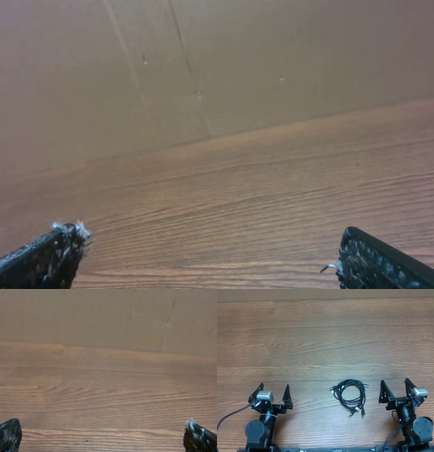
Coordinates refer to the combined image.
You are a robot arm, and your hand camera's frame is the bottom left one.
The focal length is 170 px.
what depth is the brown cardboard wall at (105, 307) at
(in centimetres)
55.3
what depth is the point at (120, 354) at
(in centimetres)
59.2
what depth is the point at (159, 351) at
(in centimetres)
65.7
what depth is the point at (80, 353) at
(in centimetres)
55.5
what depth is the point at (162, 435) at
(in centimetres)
30.8
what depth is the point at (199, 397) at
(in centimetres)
42.5
